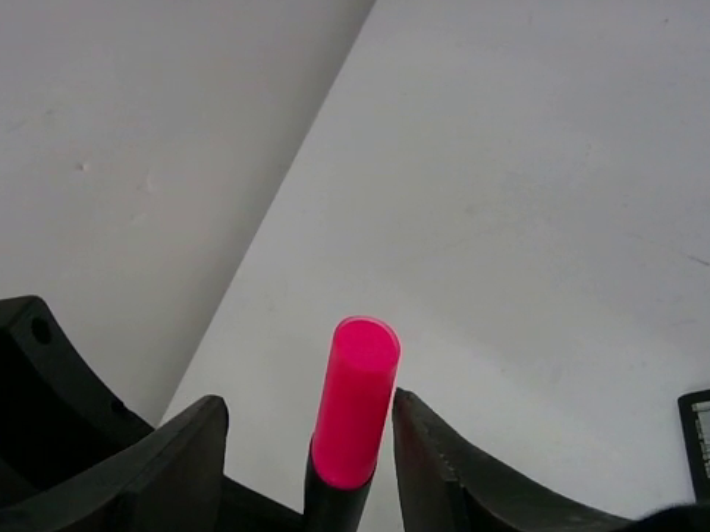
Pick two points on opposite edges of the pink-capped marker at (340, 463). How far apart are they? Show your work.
Physical size ≈ 1.5 cm
Edge pixels: (309, 457), (372, 470)
Apparent size = √((372 - 309)² + (470 - 457)²) = 64 px
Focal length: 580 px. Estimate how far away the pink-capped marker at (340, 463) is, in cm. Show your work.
Depth = focal length × physical size / apparent size = 580 × 1.5 / 64 = 13.6 cm
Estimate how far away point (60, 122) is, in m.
0.506
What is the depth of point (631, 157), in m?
0.314
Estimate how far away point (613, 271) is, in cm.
30.4
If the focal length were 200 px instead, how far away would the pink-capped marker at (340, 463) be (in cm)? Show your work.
Depth = focal length × physical size / apparent size = 200 × 1.5 / 64 = 4.7 cm
